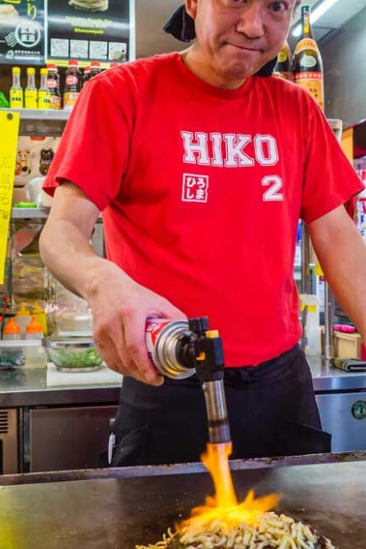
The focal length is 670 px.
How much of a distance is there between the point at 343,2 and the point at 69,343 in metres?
3.82

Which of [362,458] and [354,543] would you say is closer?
[354,543]

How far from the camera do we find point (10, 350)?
10.3 ft

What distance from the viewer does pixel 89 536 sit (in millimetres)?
1147

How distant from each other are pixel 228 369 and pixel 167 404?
6.7 inches

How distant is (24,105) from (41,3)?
0.81 meters

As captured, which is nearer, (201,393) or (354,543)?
(354,543)

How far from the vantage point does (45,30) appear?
4032 millimetres

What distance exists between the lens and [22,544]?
1117 millimetres

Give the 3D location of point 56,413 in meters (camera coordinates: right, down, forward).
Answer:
(-0.48, 0.53, 2.55)

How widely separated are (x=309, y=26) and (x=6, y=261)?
1.87 m

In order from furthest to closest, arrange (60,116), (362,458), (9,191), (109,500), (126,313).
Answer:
(60,116) > (9,191) > (362,458) > (109,500) > (126,313)

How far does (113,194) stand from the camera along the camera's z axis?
1591mm

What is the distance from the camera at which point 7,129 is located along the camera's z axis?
2.89m

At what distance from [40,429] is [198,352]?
6.00 feet

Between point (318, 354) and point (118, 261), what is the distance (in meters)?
1.94

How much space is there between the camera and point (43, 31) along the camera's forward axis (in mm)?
4029

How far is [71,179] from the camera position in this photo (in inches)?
59.5

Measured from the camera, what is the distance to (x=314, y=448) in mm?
1678

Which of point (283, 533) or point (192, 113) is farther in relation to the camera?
point (192, 113)

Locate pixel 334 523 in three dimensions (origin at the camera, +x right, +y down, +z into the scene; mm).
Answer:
(274, 451, 1209)

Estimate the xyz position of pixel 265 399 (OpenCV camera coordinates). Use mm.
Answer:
(206, 311, 1672)

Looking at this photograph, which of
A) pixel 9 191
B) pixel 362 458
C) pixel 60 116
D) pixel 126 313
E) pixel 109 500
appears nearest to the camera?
pixel 126 313
